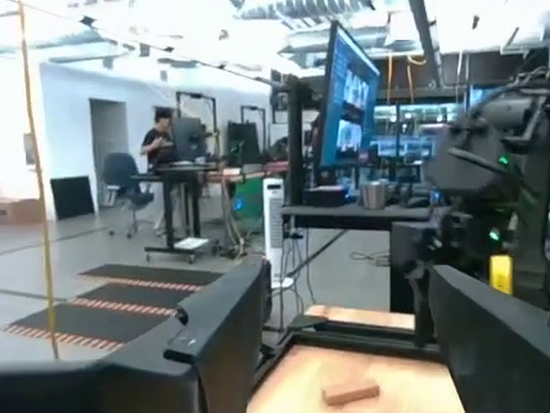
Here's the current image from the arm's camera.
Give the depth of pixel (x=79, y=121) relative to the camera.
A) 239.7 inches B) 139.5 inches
A) 239.7 inches
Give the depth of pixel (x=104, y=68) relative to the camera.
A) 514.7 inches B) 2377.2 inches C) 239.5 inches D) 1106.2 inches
C) 239.5 inches
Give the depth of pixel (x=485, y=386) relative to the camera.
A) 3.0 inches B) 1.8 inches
A) 3.0 inches
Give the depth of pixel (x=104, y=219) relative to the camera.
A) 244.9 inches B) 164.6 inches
A) 244.9 inches
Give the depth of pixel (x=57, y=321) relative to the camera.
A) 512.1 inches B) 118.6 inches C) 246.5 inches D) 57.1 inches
B) 118.6 inches
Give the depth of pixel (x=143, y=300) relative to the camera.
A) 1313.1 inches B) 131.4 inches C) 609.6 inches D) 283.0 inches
B) 131.4 inches
